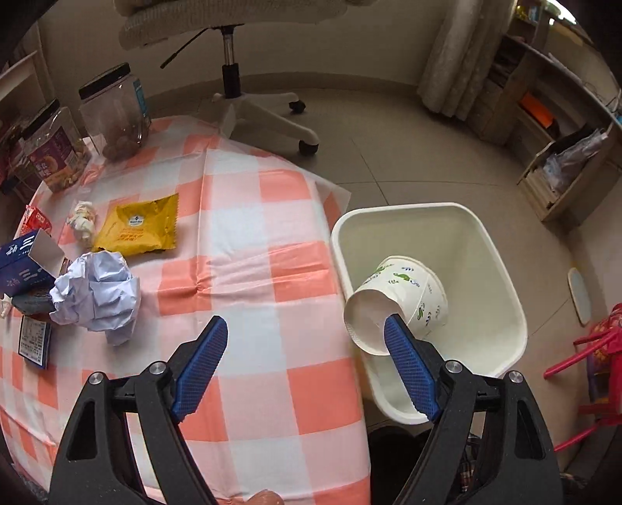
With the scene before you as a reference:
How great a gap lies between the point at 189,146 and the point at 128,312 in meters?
0.26

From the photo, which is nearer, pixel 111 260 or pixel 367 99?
pixel 111 260

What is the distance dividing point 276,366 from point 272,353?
0.01m

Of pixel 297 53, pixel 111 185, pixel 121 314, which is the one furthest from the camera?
pixel 297 53

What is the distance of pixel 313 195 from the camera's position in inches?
10.64

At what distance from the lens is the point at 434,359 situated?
76mm

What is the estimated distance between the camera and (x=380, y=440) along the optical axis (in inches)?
12.47

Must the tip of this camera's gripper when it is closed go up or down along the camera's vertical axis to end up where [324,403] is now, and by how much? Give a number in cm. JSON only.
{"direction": "down", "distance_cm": 8.0}

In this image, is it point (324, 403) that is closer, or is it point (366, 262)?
point (324, 403)

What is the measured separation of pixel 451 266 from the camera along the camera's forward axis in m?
0.33

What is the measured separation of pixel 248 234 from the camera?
0.23m

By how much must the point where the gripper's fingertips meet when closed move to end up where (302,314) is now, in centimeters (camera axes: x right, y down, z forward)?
(-0.3, 1.3, 6.9)

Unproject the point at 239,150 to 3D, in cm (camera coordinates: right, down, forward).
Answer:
(-9.8, -15.9, 32.1)

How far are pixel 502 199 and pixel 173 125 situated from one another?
113.9 cm

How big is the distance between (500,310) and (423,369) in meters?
0.27

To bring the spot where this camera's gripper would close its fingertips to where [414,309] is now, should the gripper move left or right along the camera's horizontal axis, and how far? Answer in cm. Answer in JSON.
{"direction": "right", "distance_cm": 7.7}

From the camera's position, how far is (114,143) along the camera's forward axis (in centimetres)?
27.0

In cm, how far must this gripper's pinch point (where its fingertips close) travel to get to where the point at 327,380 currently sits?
7.9

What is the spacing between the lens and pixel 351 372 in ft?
0.58

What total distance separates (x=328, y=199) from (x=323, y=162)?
1.379 feet

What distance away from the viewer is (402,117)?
3.052ft

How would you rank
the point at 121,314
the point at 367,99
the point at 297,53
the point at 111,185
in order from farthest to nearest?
the point at 367,99 > the point at 297,53 > the point at 111,185 > the point at 121,314

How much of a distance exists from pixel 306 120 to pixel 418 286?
0.86 meters

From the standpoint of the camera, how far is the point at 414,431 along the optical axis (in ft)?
1.15

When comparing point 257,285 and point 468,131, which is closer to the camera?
point 257,285

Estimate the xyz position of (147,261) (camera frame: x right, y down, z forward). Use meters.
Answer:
(-0.165, 0.005, 0.210)

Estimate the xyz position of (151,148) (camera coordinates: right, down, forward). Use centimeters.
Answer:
(-25.5, -17.9, 30.4)
